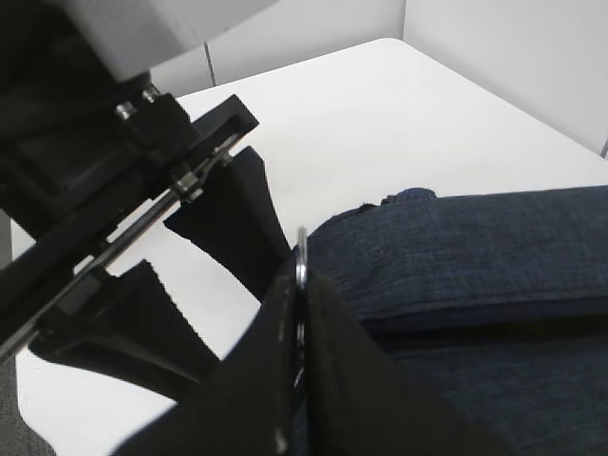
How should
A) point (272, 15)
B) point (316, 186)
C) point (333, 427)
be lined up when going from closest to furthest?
point (333, 427) → point (316, 186) → point (272, 15)

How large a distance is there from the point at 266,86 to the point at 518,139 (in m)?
0.41

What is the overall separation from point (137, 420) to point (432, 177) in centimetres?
40.4

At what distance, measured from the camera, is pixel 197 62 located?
79.8cm

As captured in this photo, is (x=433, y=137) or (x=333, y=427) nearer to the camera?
(x=333, y=427)

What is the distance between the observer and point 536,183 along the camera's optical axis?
0.54 meters

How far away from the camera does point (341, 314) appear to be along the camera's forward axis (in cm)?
9.4

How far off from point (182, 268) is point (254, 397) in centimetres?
41.1

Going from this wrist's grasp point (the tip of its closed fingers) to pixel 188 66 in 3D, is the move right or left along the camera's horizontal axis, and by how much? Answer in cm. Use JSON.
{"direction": "left", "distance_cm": 19.9}

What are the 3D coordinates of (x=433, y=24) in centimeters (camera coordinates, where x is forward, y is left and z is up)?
(80.7, -21.9, 32.1)

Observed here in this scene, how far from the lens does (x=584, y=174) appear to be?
547 mm

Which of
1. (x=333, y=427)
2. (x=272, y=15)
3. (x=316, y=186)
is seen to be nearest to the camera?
(x=333, y=427)

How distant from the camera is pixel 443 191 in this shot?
0.54m

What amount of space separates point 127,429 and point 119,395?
30 millimetres

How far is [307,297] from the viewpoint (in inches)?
4.06

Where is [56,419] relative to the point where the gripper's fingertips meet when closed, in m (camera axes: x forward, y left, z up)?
(0.234, 0.188, -0.132)

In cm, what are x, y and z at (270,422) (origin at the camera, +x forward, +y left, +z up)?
(6.1, 0.5, -2.8)

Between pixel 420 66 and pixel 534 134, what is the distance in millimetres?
258

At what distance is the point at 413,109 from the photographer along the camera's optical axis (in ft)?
2.27

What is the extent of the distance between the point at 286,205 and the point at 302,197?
0.02m

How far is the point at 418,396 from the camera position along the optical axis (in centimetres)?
6.9

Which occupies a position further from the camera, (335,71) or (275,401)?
(335,71)

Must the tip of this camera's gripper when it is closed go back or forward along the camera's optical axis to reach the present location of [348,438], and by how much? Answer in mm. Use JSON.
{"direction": "back", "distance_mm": 64}

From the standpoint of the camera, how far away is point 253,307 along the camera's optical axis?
42.0 cm

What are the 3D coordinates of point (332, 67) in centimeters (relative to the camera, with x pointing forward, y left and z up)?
(82.4, -4.5, 25.2)

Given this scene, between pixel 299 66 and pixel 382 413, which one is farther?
pixel 299 66

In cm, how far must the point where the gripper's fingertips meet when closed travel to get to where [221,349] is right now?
29.3
